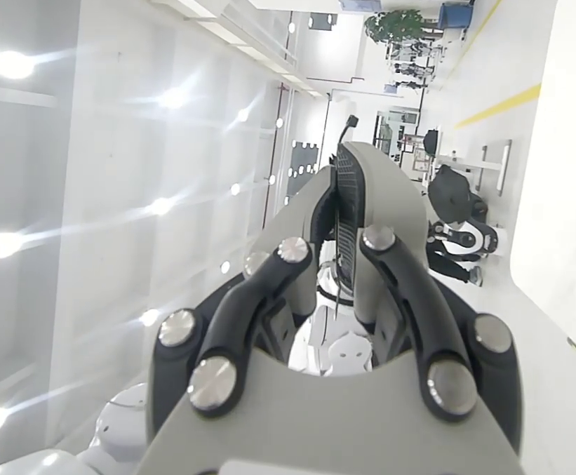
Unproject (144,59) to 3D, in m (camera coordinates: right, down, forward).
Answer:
(-2.306, -2.884, 4.906)

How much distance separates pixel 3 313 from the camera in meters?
4.707

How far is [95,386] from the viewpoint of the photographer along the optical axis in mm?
5959

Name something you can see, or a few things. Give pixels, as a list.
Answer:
- zip tie (350, 121)

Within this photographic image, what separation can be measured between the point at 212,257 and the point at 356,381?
23.917 feet

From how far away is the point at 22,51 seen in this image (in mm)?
4136

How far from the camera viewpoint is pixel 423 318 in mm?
70

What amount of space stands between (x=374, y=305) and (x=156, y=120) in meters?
6.079

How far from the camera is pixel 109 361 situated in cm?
602.5

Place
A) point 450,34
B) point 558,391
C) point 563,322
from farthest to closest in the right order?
point 450,34, point 558,391, point 563,322

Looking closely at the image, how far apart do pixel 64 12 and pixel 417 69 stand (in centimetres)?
602.2

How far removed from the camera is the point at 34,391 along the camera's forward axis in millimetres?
5313

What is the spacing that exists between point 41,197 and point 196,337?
5613 mm

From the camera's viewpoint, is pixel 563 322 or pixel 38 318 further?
pixel 38 318

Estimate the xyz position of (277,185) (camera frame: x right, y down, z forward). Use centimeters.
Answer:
(-23.1, -146.4, 849.9)

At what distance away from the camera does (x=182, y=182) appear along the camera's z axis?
20.035 ft

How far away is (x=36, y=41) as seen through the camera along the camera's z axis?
4276 millimetres

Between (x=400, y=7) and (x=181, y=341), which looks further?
(x=400, y=7)
